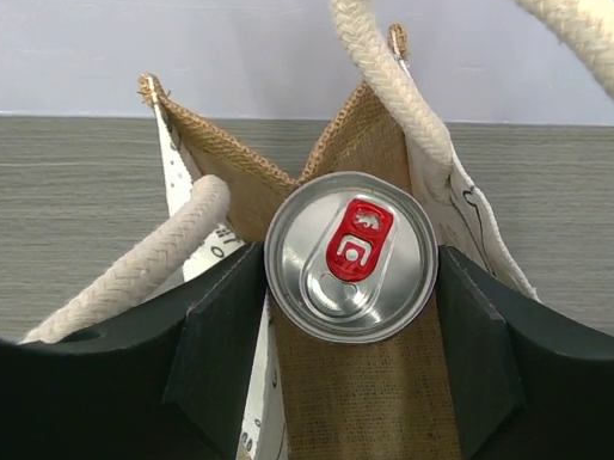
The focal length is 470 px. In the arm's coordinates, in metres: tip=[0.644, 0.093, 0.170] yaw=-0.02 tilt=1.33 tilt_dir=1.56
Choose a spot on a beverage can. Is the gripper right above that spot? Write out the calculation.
Beverage can: pixel (350, 255)
Spot straight below the gripper: (349, 258)
Offset right in the picture ≈ 0.001 m
Offset up in the picture ≈ -0.003 m
Picture right, in the arm's axes = (cos(yaw), sin(yaw)) = (cos(-0.02), sin(-0.02)) = (1.000, -0.020)
Picture up, in the arm's axes = (-sin(yaw), cos(yaw)) = (0.020, 1.000)
Move = offset right · picture right + offset up · picture up = 0.001 · (1.000, -0.020) + (-0.003) · (0.020, 1.000) = (0.001, -0.003) m
Target = tip + move = (0.644, 0.093) + (0.001, -0.003) = (0.645, 0.090) m
Distance to move = √(0.001² + (-0.003)²) = 0.003 m
Lined up (within 0.02 m)? 0.003 < 0.02, so yes
